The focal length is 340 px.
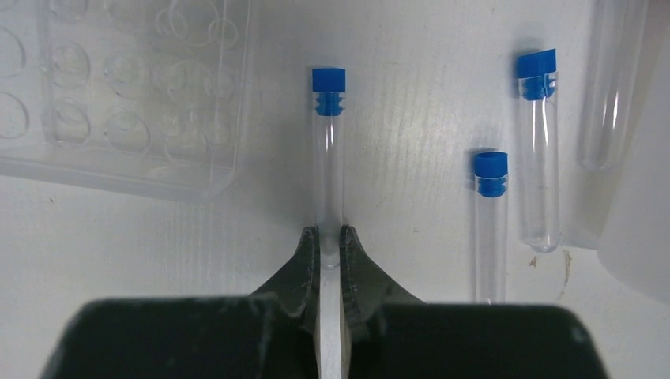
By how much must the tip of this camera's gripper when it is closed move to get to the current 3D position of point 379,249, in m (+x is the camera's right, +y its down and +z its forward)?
(0.021, 0.008, 0.005)

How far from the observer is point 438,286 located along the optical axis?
160mm

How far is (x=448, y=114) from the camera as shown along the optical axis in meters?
0.138

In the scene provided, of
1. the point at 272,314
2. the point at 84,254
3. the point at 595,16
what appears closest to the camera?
the point at 272,314

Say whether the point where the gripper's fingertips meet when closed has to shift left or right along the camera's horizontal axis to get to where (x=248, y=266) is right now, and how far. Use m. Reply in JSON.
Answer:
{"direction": "left", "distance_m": 0.039}

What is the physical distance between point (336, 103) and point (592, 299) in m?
0.154

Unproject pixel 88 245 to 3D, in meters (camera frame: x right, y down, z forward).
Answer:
(-0.112, 0.024, 0.153)

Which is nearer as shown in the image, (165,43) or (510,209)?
(165,43)

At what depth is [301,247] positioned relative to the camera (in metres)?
0.116

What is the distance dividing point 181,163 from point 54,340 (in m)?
0.116

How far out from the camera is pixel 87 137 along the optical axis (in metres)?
0.139

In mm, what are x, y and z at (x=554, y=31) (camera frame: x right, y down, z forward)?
(84, -62, 130)

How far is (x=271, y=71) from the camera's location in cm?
13.3

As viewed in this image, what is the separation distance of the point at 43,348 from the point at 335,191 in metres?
0.166

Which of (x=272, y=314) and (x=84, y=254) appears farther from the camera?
(x=84, y=254)

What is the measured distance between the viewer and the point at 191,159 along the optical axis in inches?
5.59

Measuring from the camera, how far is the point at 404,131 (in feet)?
0.459

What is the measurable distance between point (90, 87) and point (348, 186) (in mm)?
110

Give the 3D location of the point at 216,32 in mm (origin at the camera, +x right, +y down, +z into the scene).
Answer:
(-45, -61, 128)

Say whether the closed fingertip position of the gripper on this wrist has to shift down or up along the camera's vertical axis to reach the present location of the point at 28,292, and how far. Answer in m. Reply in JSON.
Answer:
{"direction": "down", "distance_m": 0.029}

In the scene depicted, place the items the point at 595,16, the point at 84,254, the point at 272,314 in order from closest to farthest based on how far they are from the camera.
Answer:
the point at 272,314
the point at 595,16
the point at 84,254

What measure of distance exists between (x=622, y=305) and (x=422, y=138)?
5.18 inches

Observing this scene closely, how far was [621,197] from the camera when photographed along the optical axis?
13.2 centimetres

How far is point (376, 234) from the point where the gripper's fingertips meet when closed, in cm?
2.0

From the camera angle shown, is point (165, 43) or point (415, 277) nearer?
point (165, 43)

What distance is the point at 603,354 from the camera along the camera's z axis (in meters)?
0.172

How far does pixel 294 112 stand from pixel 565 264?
0.142 meters
